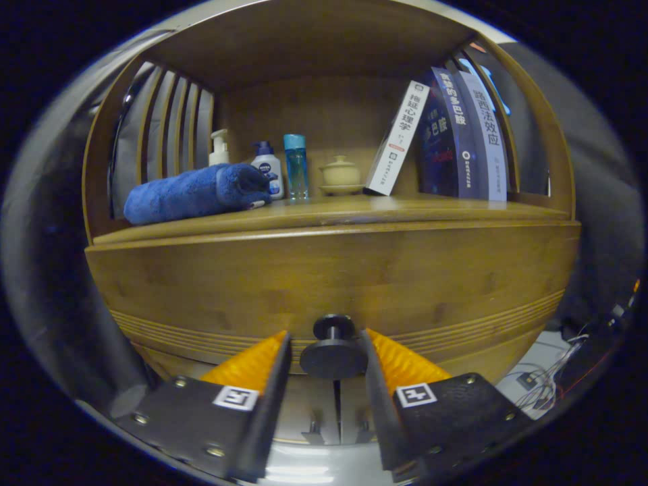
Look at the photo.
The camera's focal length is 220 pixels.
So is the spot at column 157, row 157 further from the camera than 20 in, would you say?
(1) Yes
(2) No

(2)

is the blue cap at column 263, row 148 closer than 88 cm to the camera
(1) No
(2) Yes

(2)

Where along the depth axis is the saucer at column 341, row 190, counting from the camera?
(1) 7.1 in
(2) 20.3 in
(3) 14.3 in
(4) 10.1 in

(3)

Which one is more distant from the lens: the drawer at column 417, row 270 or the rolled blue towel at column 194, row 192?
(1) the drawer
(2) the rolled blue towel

(2)

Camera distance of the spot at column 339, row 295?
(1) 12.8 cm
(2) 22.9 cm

(1)

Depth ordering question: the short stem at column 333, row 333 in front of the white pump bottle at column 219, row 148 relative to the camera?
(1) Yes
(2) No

(1)

